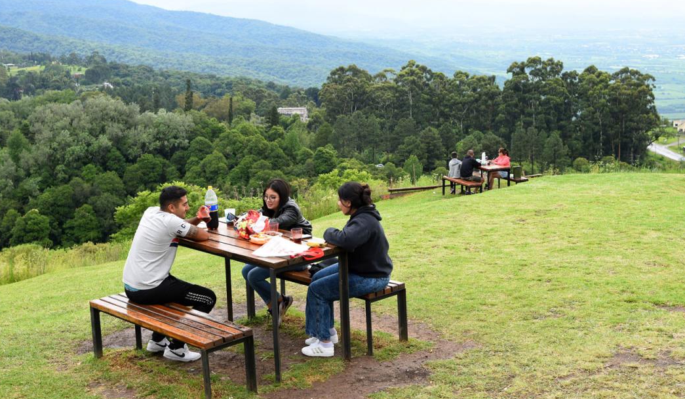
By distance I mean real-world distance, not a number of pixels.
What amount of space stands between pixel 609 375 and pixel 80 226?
55.5 meters

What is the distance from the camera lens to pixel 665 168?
19057 mm

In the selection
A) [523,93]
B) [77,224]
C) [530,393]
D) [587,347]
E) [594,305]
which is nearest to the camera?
[530,393]

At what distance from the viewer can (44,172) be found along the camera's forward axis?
62507 mm

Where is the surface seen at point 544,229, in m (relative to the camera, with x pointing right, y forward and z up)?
(3.08, 10.18, -0.46)

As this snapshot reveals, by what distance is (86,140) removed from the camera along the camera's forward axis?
64.8 meters

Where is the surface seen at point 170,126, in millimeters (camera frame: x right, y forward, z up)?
(-17515, 68220, 7366)

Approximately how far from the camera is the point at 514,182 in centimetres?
1654

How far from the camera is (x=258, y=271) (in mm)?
6088

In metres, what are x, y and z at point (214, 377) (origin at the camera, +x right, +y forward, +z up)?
(-0.97, 5.08, -1.34)

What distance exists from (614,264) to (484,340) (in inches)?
119

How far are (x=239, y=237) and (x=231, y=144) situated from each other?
62.9 meters

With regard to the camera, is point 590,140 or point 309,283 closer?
point 309,283

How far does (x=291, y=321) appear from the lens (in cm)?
645

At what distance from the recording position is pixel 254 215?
19.0 ft

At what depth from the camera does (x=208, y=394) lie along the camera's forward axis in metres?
4.57

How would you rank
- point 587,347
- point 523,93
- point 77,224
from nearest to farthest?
point 587,347
point 77,224
point 523,93

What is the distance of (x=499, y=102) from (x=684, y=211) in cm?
6007

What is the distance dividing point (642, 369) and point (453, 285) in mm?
2809

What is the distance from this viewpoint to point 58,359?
18.7 feet

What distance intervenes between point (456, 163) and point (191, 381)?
12139 mm

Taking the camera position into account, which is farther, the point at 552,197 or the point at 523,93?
the point at 523,93

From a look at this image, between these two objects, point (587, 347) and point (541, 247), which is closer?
point (587, 347)
